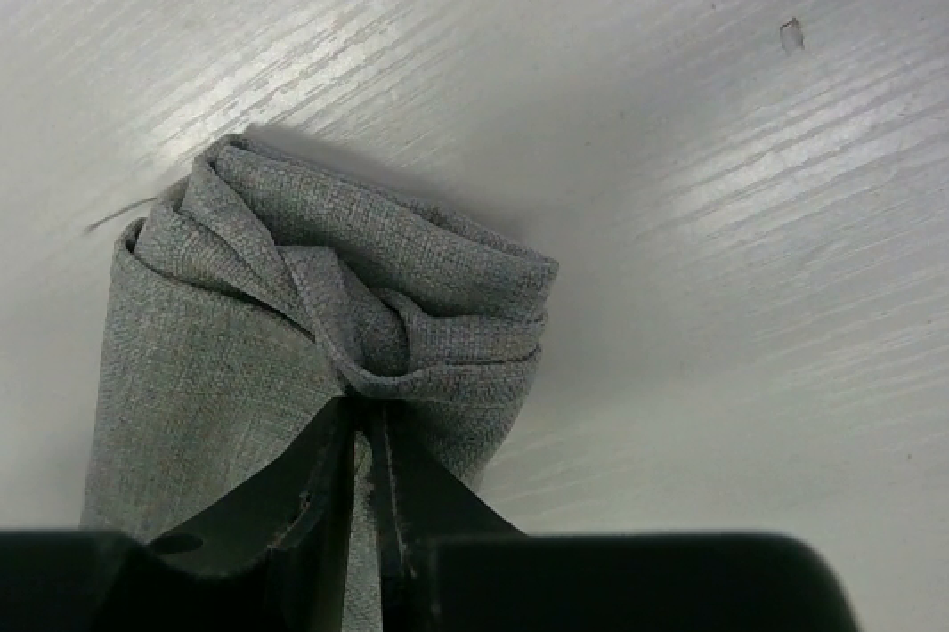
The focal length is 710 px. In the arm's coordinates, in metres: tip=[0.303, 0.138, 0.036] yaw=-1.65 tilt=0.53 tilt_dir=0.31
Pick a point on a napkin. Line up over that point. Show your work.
Napkin: pixel (260, 353)
Going straight down, the gripper lands at: (363, 412)
Error right in the picture ~ -0.021 m
Error up in the picture ~ 0.012 m
Picture right, in the arm's axes = (cos(yaw), sin(yaw)) = (cos(-1.65), sin(-1.65)) = (-0.079, -0.997)
Picture up, in the arm's axes = (-sin(yaw), cos(yaw)) = (0.997, -0.079)
Move = error right * picture right + error up * picture up = -0.021 * (-0.079, -0.997) + 0.012 * (0.997, -0.079) = (0.014, 0.020) m
Target = tip + move = (0.303, 0.138) + (0.014, 0.020) = (0.317, 0.158) m
Length of the move = sqrt(0.014**2 + 0.020**2) = 0.024 m
Lined up already (within 0.02 m)? 0.024 >= 0.02, so no
